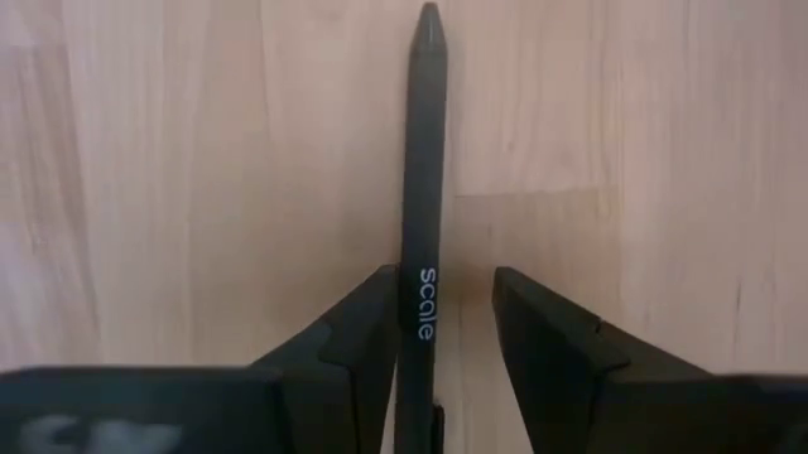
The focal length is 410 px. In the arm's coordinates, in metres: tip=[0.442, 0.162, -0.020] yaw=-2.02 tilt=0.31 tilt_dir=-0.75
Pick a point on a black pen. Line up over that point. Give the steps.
Black pen: pixel (423, 150)
Going straight down, the gripper lands at: (444, 293)
Gap right in the image ≈ -0.008 m
Gap up in the image ≈ 0.035 m
Image right, in the arm's axes = (cos(yaw), sin(yaw)) = (cos(-2.02), sin(-2.02)) = (-0.434, -0.901)
Image up, in the arm's axes = (-sin(yaw), cos(yaw)) = (0.901, -0.434)
Move = gap right × image right + gap up × image up = -0.008 × (-0.434, -0.901) + 0.035 × (0.901, -0.434) = (0.035, -0.008) m
Goal = tip + move = (0.442, 0.162) + (0.035, -0.008) = (0.477, 0.154) m
Length of the move = √(0.035² + (-0.008)²) = 0.036 m
Already lined up (within 0.02 m)? 0.036 ≥ 0.02, so no
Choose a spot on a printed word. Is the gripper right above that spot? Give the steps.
Printed word: pixel (427, 304)
Going straight down, the gripper lands at: (444, 293)
Gap right in the image ≈ -0.006 m
Gap up in the image ≈ 0.001 m
Image right, in the arm's axes = (cos(yaw), sin(yaw)) = (cos(-2.02), sin(-2.02)) = (-0.434, -0.901)
Image up, in the arm's axes = (-sin(yaw), cos(yaw)) = (0.901, -0.434)
Move = gap right × image right + gap up × image up = -0.006 × (-0.434, -0.901) + 0.001 × (0.901, -0.434) = (0.004, 0.005) m
Goal = tip + move = (0.442, 0.162) + (0.004, 0.005) = (0.446, 0.167) m
Length of the move = √(0.004² + 0.005²) = 0.006 m
Lined up (within 0.02 m)? 0.006 < 0.02, so yes
